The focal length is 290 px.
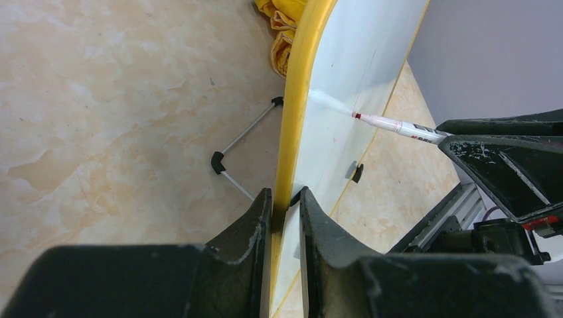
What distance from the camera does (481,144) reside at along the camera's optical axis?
188mm

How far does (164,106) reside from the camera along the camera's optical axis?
30.0 centimetres

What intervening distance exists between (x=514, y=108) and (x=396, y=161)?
365mm

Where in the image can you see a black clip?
[358, 172]

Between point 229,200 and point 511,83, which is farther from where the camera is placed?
point 511,83

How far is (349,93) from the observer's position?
0.528ft

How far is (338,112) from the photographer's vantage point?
0.155 meters

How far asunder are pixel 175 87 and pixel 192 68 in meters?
0.036

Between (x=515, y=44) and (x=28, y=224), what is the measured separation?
0.889m

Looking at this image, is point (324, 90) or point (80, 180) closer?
point (324, 90)

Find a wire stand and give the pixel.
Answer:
(217, 163)

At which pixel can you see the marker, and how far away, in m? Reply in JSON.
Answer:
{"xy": [392, 124], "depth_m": 0.207}

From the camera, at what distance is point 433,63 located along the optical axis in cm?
77.3

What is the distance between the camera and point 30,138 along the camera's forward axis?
22.2 cm

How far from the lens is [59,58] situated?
0.251 m

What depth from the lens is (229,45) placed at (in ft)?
1.248

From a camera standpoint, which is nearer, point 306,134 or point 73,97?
point 306,134

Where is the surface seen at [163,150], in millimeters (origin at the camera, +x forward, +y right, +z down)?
(285, -122, -9)

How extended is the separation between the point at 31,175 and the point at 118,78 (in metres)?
0.114

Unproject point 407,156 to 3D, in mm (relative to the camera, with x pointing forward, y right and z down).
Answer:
(594, 251, -5)
